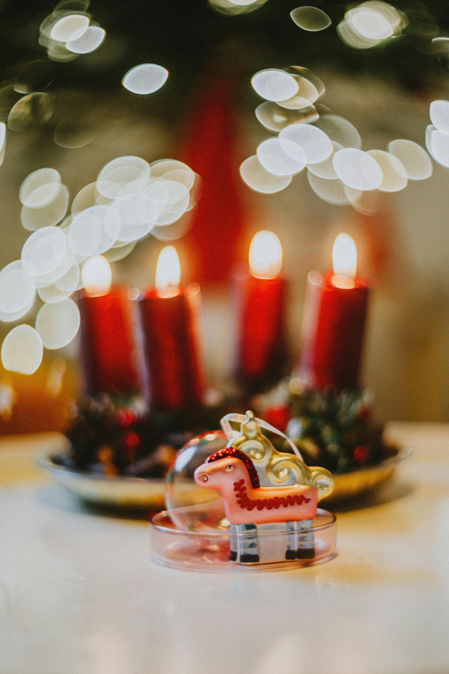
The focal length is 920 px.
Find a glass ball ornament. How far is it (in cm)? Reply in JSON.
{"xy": [192, 495], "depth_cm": 55.6}
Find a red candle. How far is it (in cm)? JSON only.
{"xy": [171, 337], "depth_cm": 65.3}
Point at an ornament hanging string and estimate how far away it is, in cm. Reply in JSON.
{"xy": [260, 423], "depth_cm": 54.7}
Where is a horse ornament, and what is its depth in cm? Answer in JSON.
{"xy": [264, 491], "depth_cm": 52.4}
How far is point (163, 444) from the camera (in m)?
0.64
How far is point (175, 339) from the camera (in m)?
0.65
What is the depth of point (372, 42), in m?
0.70
